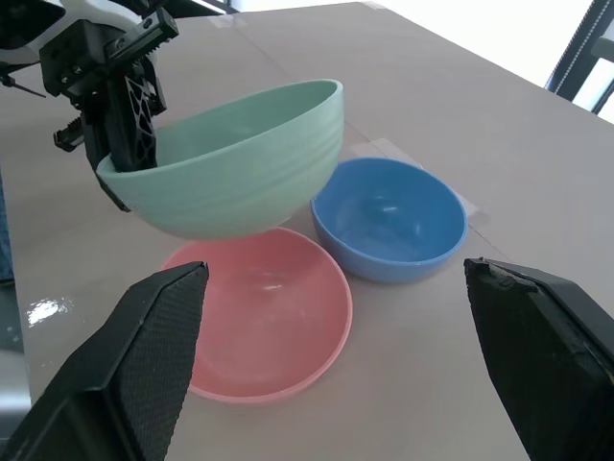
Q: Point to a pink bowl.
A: column 265, row 327
